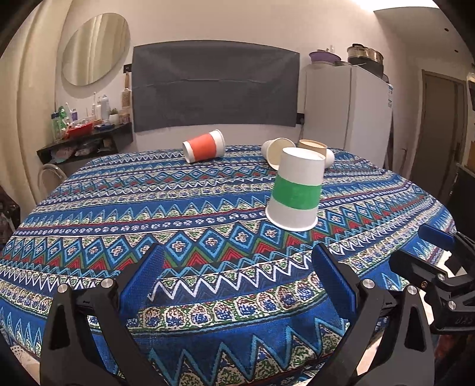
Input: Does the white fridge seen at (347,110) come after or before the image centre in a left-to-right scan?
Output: after
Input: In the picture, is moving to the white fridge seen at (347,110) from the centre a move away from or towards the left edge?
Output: away from
